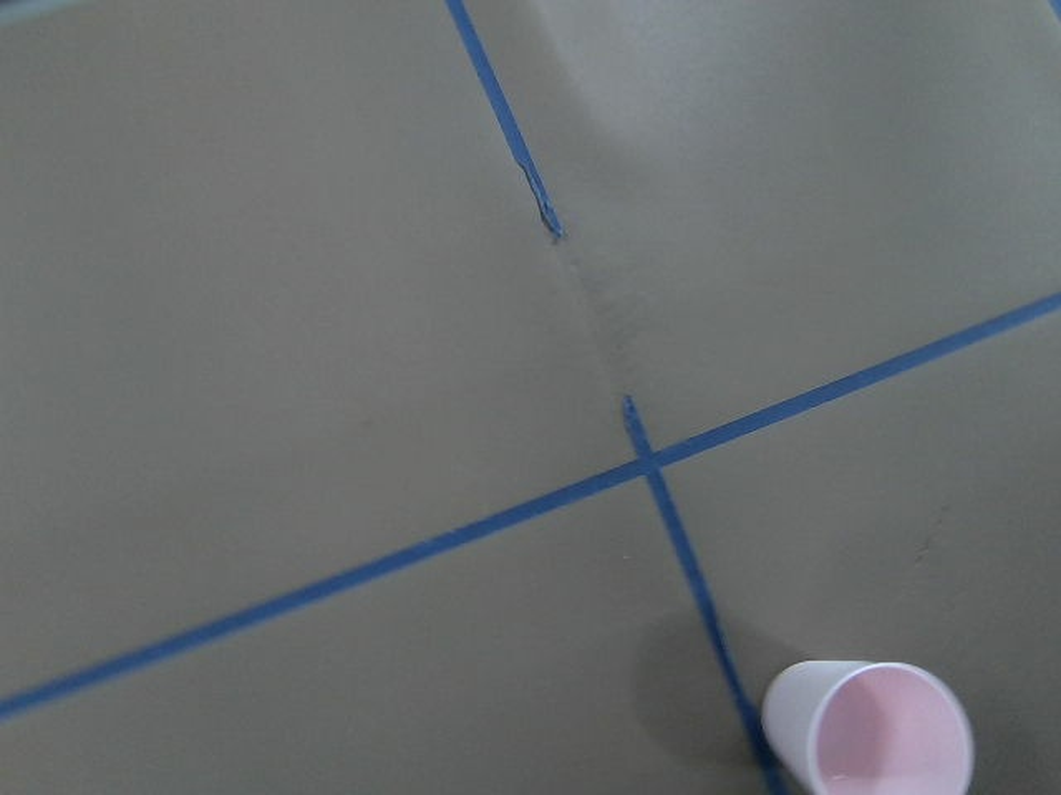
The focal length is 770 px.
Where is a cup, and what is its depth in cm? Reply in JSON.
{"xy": [856, 727], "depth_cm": 42.5}
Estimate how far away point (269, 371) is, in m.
0.438
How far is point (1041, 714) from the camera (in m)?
0.439
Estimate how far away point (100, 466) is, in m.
0.420
